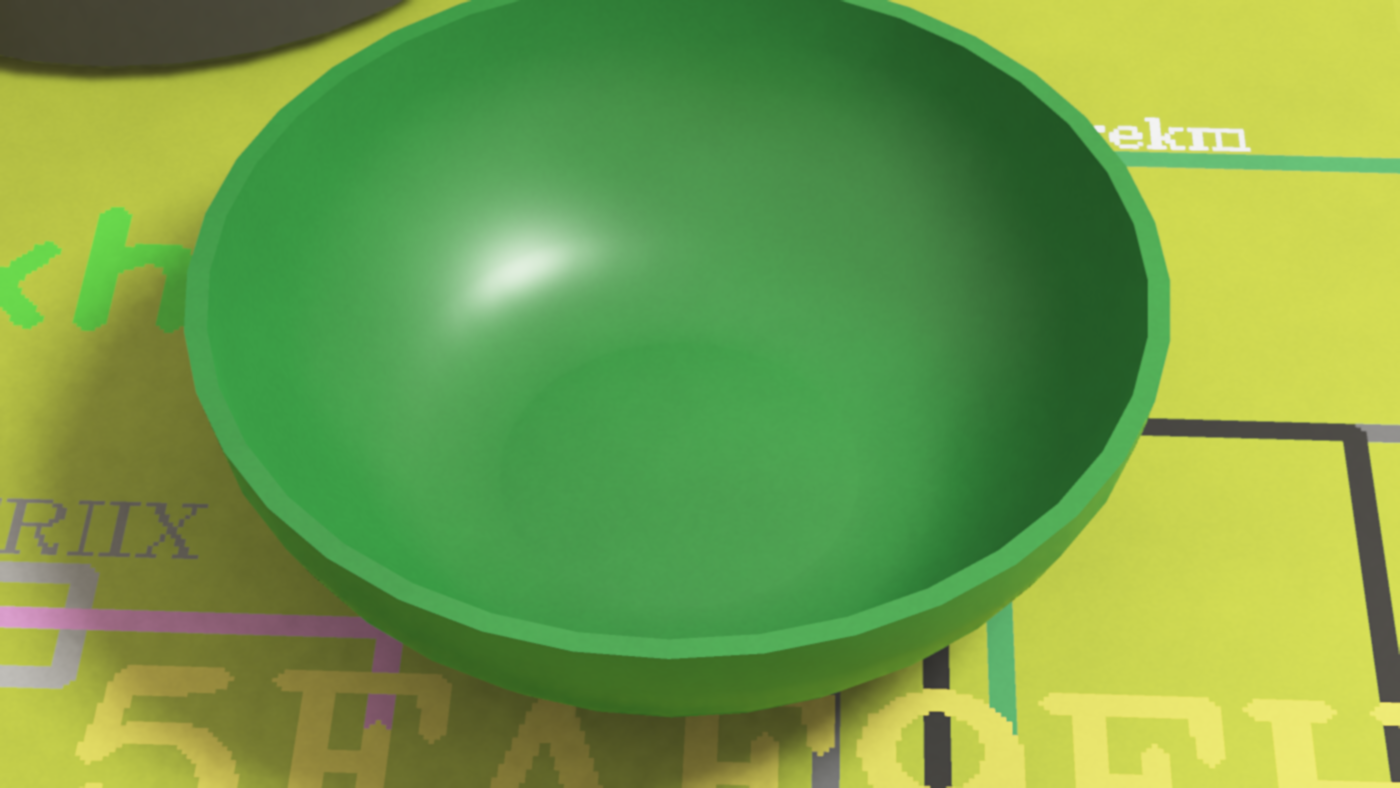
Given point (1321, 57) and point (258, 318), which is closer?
point (258, 318)

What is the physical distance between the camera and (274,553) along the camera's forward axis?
442 millimetres

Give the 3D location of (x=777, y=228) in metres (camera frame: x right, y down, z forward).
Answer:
(0.012, -0.025, 0.472)

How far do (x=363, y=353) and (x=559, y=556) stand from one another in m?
0.04

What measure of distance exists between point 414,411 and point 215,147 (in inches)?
2.94

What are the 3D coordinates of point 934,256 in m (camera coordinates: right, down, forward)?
(0.035, -0.020, 0.462)

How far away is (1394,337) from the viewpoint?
18.58 inches

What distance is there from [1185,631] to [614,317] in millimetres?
98

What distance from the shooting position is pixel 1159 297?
1.368ft

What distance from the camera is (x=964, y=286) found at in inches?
18.04

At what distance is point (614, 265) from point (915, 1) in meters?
0.09

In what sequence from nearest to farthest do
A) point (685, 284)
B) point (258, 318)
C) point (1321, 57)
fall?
point (258, 318)
point (685, 284)
point (1321, 57)

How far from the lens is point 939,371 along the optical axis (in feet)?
1.50

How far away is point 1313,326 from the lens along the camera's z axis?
0.47 meters

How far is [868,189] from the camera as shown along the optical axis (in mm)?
468

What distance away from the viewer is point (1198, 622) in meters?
0.43

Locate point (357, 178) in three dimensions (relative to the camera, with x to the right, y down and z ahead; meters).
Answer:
(-0.050, -0.031, 0.455)

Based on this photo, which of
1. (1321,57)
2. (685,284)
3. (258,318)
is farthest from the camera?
(1321,57)

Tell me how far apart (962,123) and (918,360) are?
3.5 cm

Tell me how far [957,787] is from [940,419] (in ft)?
0.20

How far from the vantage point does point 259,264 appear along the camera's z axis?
0.44 m
